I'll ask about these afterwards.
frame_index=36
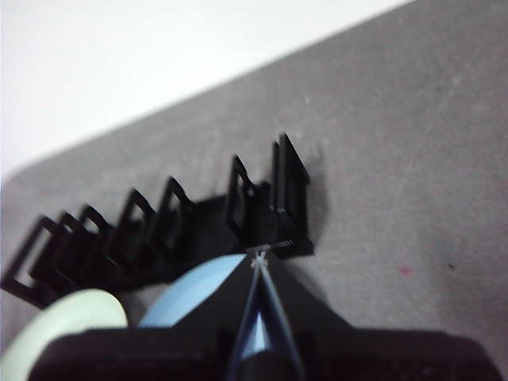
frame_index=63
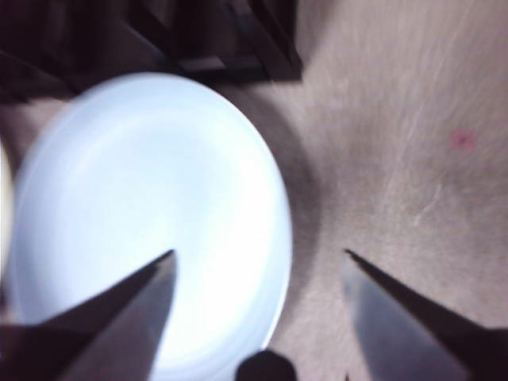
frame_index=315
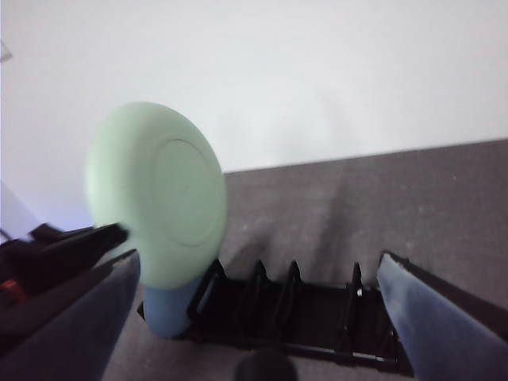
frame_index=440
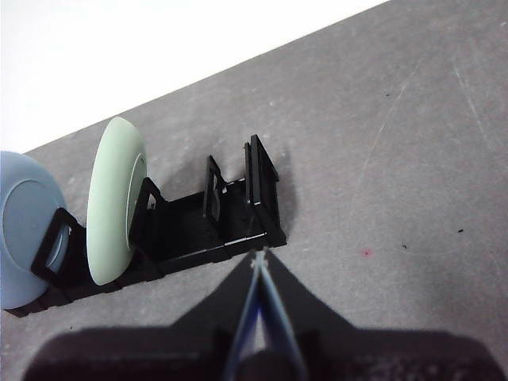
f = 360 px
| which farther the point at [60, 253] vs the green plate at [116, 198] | the point at [60, 253] |
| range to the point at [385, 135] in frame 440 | 47 cm |
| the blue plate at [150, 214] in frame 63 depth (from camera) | 24 cm |
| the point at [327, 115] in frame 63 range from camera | 21 cm |
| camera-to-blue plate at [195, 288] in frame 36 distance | 40 cm |
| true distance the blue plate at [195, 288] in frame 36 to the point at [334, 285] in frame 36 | 15 cm |
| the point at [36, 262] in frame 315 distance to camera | 30 cm |
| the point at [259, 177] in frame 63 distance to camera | 22 cm |
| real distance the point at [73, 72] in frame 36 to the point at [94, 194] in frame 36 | 30 cm |
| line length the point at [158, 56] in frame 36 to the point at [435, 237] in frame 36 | 65 cm |
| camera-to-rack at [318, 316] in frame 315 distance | 53 cm |
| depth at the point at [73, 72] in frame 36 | 79 cm |
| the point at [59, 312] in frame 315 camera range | 8 cm |
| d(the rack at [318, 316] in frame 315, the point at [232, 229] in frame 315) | 31 cm |
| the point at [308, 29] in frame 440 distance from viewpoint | 74 cm |
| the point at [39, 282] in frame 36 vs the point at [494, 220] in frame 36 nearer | the point at [494, 220] in frame 36 |
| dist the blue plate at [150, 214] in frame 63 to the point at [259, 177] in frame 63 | 8 cm |
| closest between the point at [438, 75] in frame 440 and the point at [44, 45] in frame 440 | the point at [438, 75] in frame 440 |
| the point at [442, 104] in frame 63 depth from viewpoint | 18 cm |
